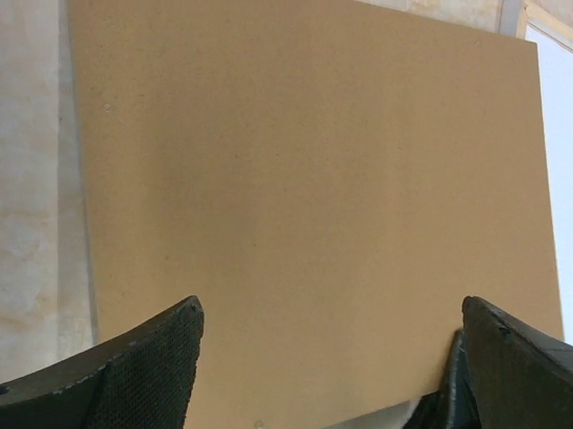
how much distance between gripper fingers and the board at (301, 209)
Approx. 165 mm.
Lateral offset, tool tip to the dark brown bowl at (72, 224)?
This photo doesn't show any dark brown bowl.
